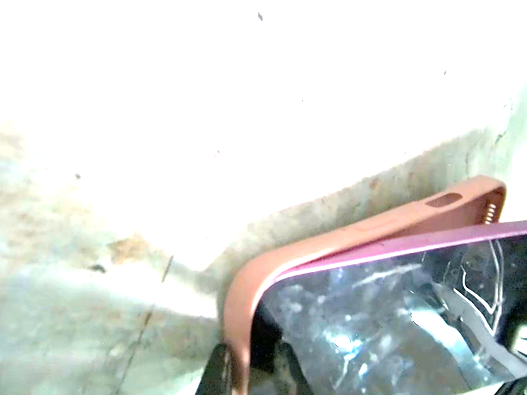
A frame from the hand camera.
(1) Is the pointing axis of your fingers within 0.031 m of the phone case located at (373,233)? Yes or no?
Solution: no
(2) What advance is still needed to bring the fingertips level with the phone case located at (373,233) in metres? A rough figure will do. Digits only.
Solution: 0.03
